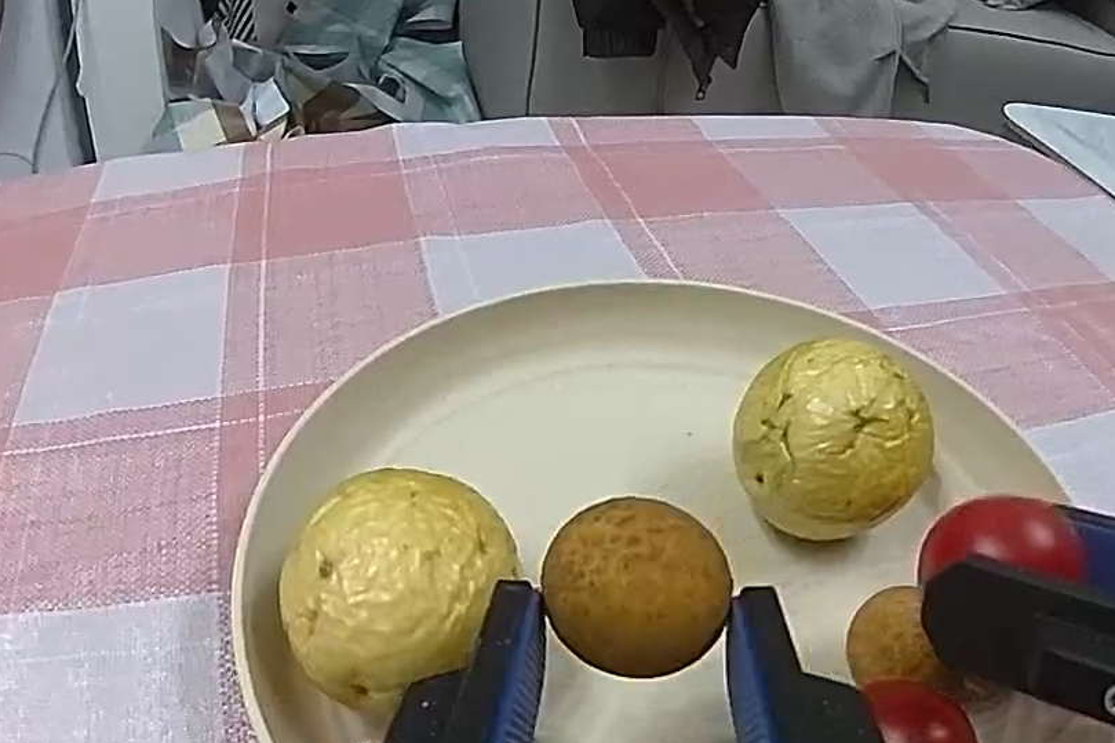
The dull yellow-brown fruit at x=638, y=585 — how wide is it in reality? No need to be exact.
Answer: Around 3 cm, I'd say.
How far from the cream plate at x=554, y=399 is the dull yellow-brown fruit at x=638, y=585? No need to be exact.
Answer: Just about 13 cm.
